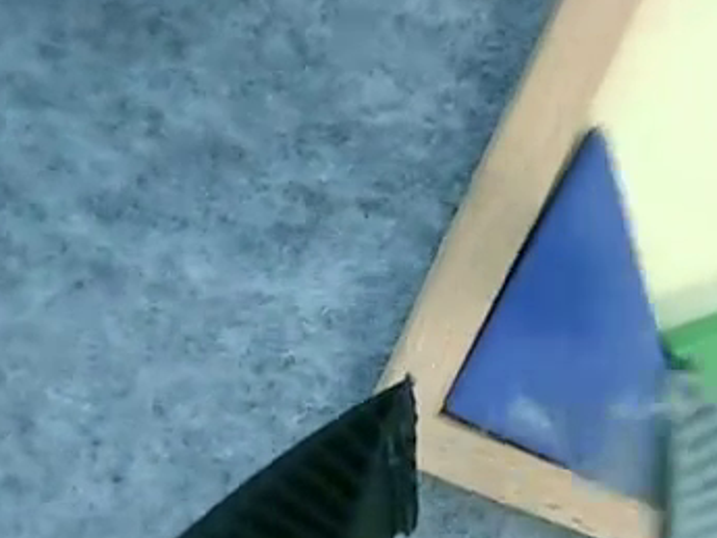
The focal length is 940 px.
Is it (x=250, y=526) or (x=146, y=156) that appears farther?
(x=146, y=156)

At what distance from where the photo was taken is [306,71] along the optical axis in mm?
139

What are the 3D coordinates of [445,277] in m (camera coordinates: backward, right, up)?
(-0.139, 0.013, -0.001)

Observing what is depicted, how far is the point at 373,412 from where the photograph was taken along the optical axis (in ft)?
0.398

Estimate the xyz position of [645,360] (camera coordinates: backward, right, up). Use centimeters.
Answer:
(-14.0, 4.4, -1.4)

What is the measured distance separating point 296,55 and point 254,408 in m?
0.058

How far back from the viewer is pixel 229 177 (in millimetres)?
145

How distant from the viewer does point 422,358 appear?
0.144 m

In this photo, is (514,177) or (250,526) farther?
(514,177)

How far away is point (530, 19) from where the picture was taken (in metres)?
0.133

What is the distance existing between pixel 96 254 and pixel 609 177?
79 millimetres

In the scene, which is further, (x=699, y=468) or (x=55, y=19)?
(x=55, y=19)

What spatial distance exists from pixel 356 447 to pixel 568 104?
0.183ft

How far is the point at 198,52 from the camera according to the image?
13.9 cm

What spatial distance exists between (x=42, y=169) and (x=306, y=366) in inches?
1.96

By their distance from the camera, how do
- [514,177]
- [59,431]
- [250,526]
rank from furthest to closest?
[59,431]
[514,177]
[250,526]

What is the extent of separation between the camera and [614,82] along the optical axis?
132mm

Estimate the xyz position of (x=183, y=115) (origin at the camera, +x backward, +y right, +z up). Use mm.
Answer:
(-142, -25, 23)

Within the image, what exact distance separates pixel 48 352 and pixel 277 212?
4.4cm

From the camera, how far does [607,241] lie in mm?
135

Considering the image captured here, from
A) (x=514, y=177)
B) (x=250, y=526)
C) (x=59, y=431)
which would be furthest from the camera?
(x=59, y=431)

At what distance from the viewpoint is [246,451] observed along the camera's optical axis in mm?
160
